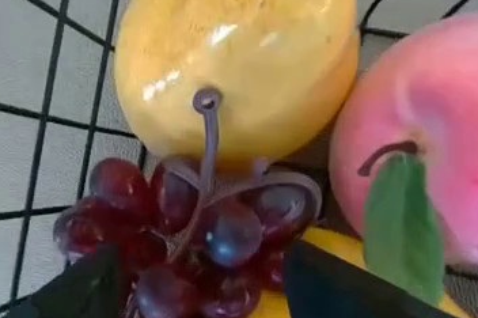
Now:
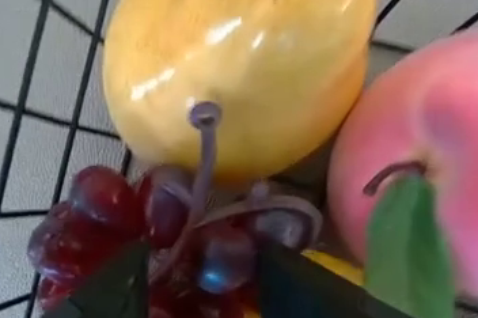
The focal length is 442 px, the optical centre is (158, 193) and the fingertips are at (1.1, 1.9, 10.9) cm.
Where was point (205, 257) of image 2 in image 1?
[216, 232]
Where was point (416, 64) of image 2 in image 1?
[402, 51]
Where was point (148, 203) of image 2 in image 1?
[164, 193]
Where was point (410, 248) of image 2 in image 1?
[406, 223]
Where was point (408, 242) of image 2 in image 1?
[403, 218]
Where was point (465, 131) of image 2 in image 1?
[449, 112]
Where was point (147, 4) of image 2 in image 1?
[151, 14]
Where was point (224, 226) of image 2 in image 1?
[231, 202]
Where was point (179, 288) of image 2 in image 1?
[198, 267]
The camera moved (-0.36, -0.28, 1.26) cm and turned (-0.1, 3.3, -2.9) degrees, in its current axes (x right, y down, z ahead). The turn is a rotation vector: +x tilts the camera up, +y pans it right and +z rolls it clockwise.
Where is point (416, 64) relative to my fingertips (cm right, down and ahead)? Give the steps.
Match in image 1: (402, 51)
Lens distortion: small
Without the rotation = (402, 51) rotated by (0.1, -3.3, 2.9) degrees = (376, 66)
Shift in x = 376 − 416 = -40 px
Pixels from centre = 376 − 158 = 218 px
Depth = (focal length × move right − pixels from centre × move ahead) / shift = (442 × (-0.36) − 218 × 1.26) / (-40) = (-159.12 − 274.68) / (-40) = -433.8 / (-40) = 10.8 cm
Right of the camera = (x − centre x) × depth / focal length = (416 − 158) × 10.8 / 442 = 6.3 cm
Down from the camera = (y − centre y) × depth / focal length = (64 − 193) × 10.8 / 442 = -3.2 cm
Offset = (right, down, depth) − fingertips = (6.3, -3.2, 10.8) − (1.1, 1.9, 10.9) = (5.2, -5.1, -0.1) cm
Between the fingers? no
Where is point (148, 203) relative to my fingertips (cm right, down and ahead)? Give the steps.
Match in image 1: (164, 193)
Lens distortion: small, but the point shifts too little to triangulate reliably
Depth by eye ≈ 11.0 cm
Right of the camera = (x − centre x) × depth / focal length = (148 − 158) × 11.0 / 442 = -0.2 cm
Down from the camera = (y − centre y) × depth / focal length = (203 − 193) × 11.0 / 442 = 0.2 cm
Offset = (right, down, depth) − fingertips = (-0.2, 0.2, 11.0) − (1.1, 1.9, 10.9) = (-1.3, -1.7, 0.1) cm
Between the fingers? maybe
